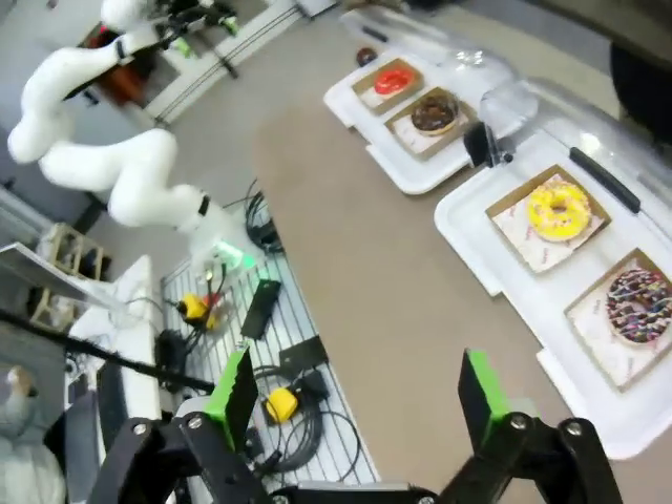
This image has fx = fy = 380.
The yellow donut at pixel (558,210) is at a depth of 465 mm.
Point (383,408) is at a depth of 498 mm.
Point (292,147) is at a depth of 890 mm.
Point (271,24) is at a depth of 3573 mm.
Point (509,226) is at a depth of 521 mm.
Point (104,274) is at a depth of 3142 mm.
